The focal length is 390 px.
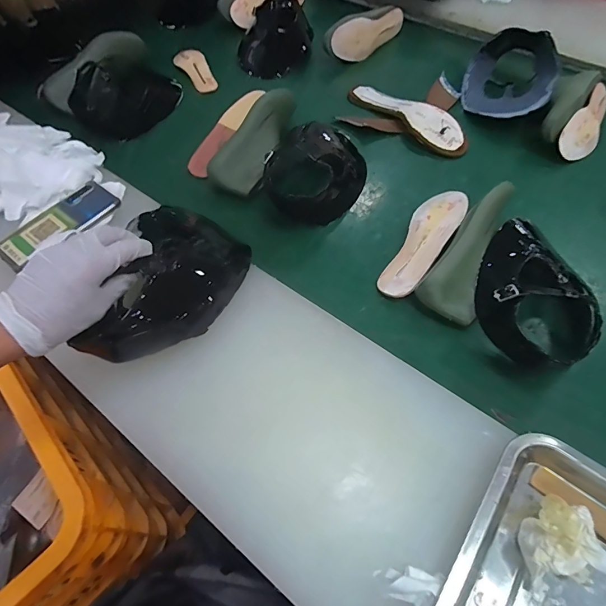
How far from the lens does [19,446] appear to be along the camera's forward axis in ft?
1.47

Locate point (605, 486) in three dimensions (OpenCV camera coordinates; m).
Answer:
(0.276, 0.168, 0.352)

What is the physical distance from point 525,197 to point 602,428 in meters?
0.37

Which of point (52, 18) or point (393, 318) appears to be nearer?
point (393, 318)

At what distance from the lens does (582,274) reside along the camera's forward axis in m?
0.56

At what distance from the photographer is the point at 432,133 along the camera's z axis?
0.69m

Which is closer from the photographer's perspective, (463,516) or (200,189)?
(463,516)

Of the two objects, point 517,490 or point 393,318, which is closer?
point 517,490

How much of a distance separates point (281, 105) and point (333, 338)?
17.76 inches

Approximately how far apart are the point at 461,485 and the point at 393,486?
6.2cm

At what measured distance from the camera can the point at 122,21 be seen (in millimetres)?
1016

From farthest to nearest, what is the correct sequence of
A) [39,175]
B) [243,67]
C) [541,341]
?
[243,67]
[39,175]
[541,341]

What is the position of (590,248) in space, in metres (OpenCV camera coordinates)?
(0.436, -0.083, 0.583)

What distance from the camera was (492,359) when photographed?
48.1 centimetres

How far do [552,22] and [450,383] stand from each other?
903 millimetres

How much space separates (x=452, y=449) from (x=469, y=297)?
201mm

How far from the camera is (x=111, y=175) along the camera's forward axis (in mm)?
600

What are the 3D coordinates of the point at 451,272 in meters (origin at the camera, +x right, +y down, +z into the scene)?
(0.192, -0.039, 0.497)

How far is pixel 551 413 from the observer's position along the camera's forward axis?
0.45m

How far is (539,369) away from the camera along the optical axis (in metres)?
0.46

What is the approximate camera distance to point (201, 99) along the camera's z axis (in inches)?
30.94

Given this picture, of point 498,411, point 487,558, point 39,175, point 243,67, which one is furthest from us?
point 243,67

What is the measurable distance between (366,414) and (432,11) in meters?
0.98
